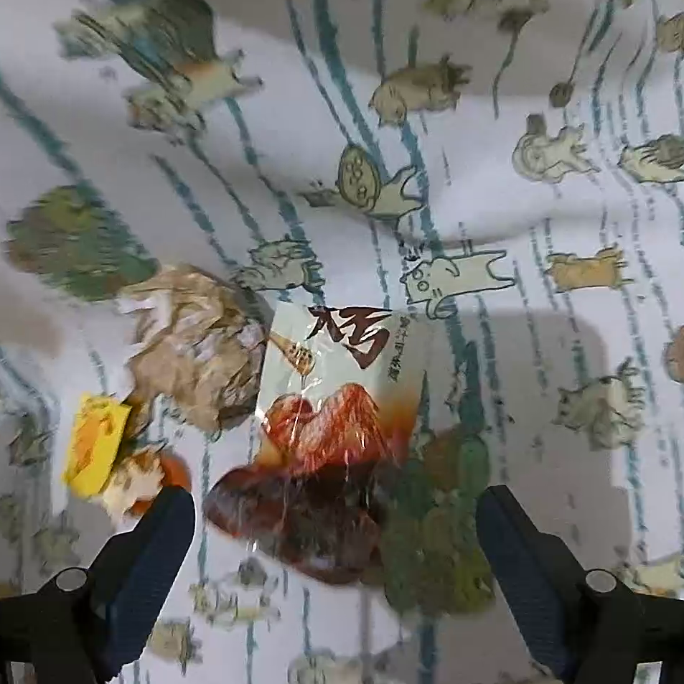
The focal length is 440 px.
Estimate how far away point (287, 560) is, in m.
0.17
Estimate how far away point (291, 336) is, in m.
0.19
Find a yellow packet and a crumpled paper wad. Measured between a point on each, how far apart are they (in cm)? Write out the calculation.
Yellow packet: pixel (96, 436), depth: about 21.1 cm
Crumpled paper wad: pixel (191, 352), depth: about 16.2 cm
Offset in the image plane: about 8.4 cm
Depth offset = 21.1 - 16.2 = 4.9 cm
Straight-line distance = sqrt(offset in the image plane^2 + depth offset^2) = sqrt(8.4^2 + 4.9^2) = 9.7 cm
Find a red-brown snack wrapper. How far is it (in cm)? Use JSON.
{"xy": [328, 434], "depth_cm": 17.7}
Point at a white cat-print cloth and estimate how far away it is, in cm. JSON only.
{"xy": [586, 233], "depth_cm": 17.5}
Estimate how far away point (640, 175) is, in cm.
16.2
